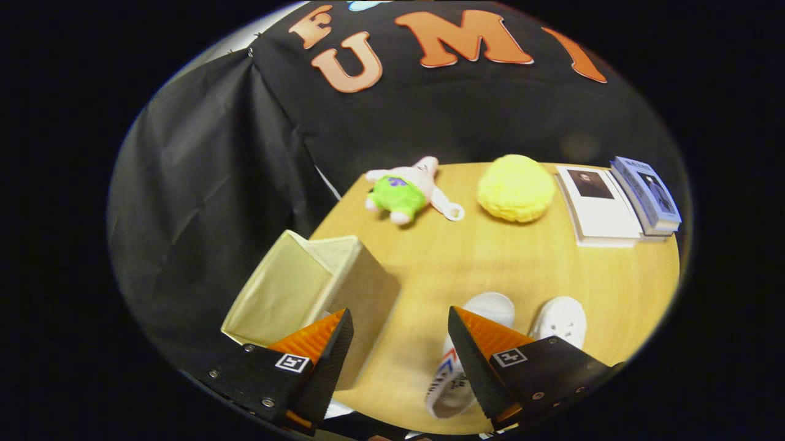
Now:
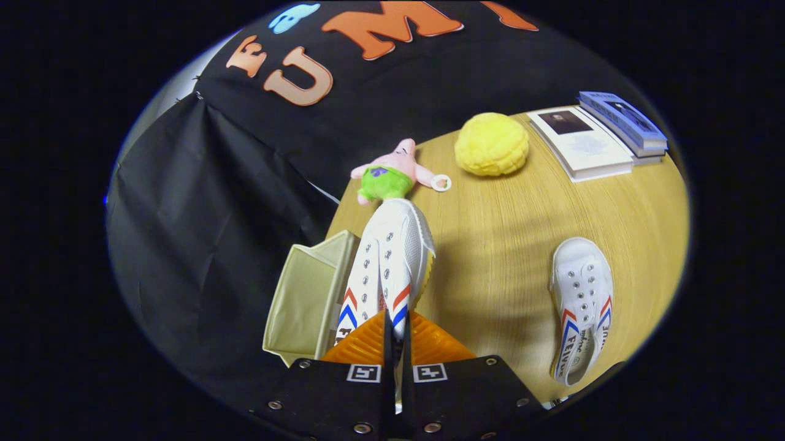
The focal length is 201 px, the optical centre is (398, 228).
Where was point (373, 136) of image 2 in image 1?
[398, 142]
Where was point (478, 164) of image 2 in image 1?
[499, 206]
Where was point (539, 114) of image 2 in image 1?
[569, 169]
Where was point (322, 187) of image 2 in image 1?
[327, 177]
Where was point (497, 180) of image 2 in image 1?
[508, 225]
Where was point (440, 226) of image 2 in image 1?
[441, 256]
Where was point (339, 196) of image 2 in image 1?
[342, 192]
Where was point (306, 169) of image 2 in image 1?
[318, 155]
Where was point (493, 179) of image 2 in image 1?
[505, 223]
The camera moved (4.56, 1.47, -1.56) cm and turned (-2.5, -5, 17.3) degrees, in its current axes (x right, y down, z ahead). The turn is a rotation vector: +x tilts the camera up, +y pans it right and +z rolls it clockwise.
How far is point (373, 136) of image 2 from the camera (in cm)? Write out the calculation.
Match in image 1: (398, 142)
Lens distortion: too large to triangulate
Depth ≈ 81.1 cm
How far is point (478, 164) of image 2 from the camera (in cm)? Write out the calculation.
Match in image 1: (499, 206)
Lens distortion: too large to triangulate
Depth ≈ 35.1 cm
